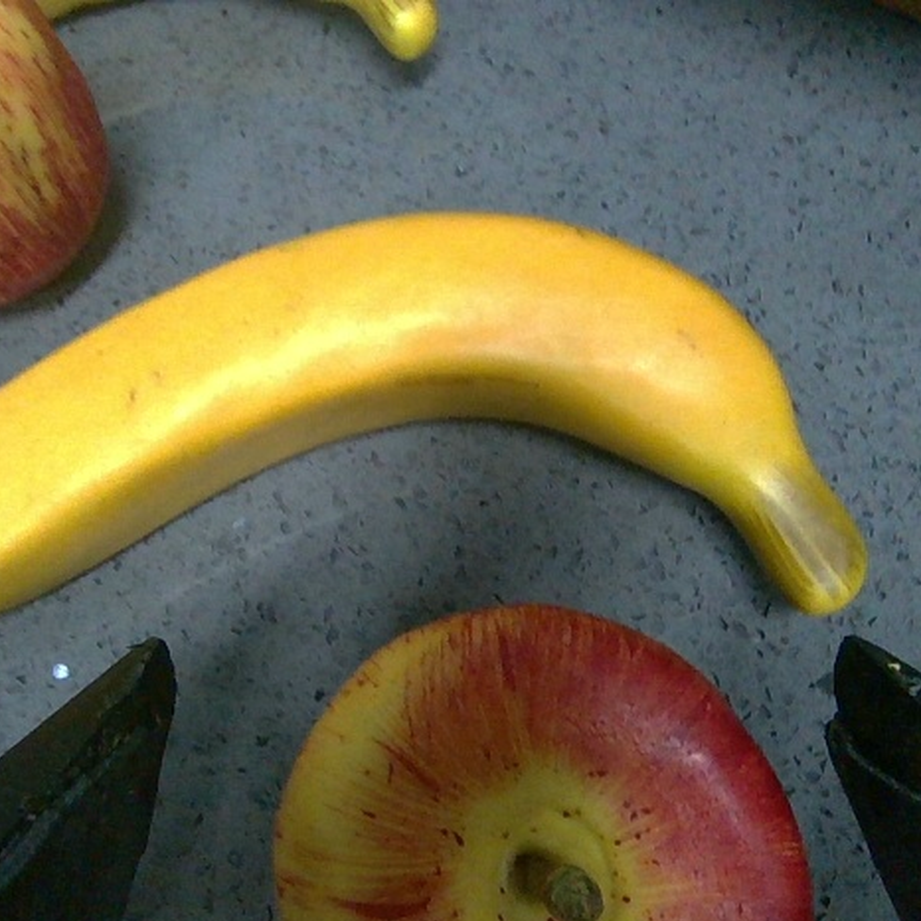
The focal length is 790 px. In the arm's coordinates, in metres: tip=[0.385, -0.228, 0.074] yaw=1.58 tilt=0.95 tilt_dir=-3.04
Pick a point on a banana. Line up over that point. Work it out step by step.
Banana: pixel (346, 331)
Going straight down, the gripper lands at: (487, 652)
Error right in the image ≈ -0.024 m
Error up in the image ≈ 0.061 m
Image right, in the arm's axes = (cos(yaw), sin(yaw)) = (cos(1.58), sin(1.58)) = (-0.009, 1.000)
Image up, in the arm's axes = (-sin(yaw), cos(yaw)) = (-1.000, -0.009)
Move = error right × image right + error up × image up = -0.024 × (-0.009, 1.000) + 0.061 × (-1.000, -0.009) = (-0.061, -0.025) m
Goal = tip + move = (0.385, -0.228) + (-0.061, -0.025) = (0.324, -0.253) m
Distance to move = √((-0.061)² + (-0.025)²) = 0.066 m
Lined up already (within 0.02 m)? 0.066 ≥ 0.02, so no
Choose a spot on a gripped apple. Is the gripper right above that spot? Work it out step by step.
Gripped apple: pixel (526, 775)
Going straight down, the gripper lands at: (487, 652)
Error right in the image ≈ 0.004 m
Error up in the image ≈ -0.016 m
Image right, in the arm's axes = (cos(yaw), sin(yaw)) = (cos(1.58), sin(1.58)) = (-0.009, 1.000)
Image up, in the arm's axes = (-sin(yaw), cos(yaw)) = (-1.000, -0.009)
Move = error right × image right + error up × image up = 0.004 × (-0.009, 1.000) + (-0.016) × (-1.000, -0.009) = (0.016, 0.004) m
Goal = tip + move = (0.385, -0.228) + (0.016, 0.004) = (0.401, -0.224) m
Distance to move = √(0.016² + 0.004²) = 0.016 m
Lined up (within 0.02 m)? 0.016 < 0.02, so yes
